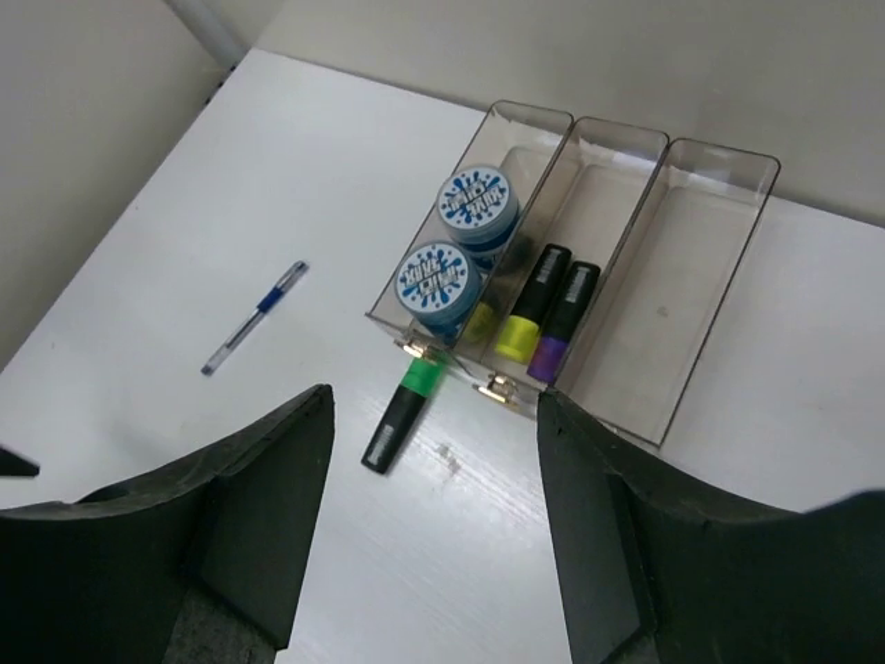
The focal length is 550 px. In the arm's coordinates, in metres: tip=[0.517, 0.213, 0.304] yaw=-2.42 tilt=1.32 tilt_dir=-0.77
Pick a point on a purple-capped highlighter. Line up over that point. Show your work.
Purple-capped highlighter: pixel (573, 298)
Spot straight below the gripper: (566, 510)
Offset right in the picture ≈ 0.021 m
Offset up in the picture ≈ 0.159 m
Picture right, in the arm's axes = (cos(yaw), sin(yaw)) = (cos(-2.42), sin(-2.42)) = (-0.751, -0.661)
Picture up, in the arm's axes = (-sin(yaw), cos(yaw)) = (0.661, -0.751)
Move = offset right · picture right + offset up · picture up = 0.021 · (-0.751, -0.661) + 0.159 · (0.661, -0.751) = (0.089, -0.133) m
Goal = tip + move = (0.517, 0.213) + (0.089, -0.133) = (0.606, 0.080) m
Distance to move = √(0.089² + (-0.133)²) = 0.160 m
Lined up already (within 0.02 m)? 0.160 ≥ 0.02, so no
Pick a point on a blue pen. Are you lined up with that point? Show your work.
Blue pen: pixel (299, 269)
Spot straight below the gripper: (566, 510)
Offset right in the picture ≈ -0.249 m
Offset up in the picture ≈ 0.242 m
Picture right, in the arm's axes = (cos(yaw), sin(yaw)) = (cos(-2.42), sin(-2.42)) = (-0.751, -0.661)
Picture up, in the arm's axes = (-sin(yaw), cos(yaw)) = (0.661, -0.751)
Move = offset right · picture right + offset up · picture up = -0.249 · (-0.751, -0.661) + 0.242 · (0.661, -0.751) = (0.347, -0.017) m
Goal = tip + move = (0.517, 0.213) + (0.347, -0.017) = (0.864, 0.196) m
Distance to move = √(0.347² + (-0.017)²) = 0.347 m
Lined up (within 0.02 m)? 0.347 ≥ 0.02, so no
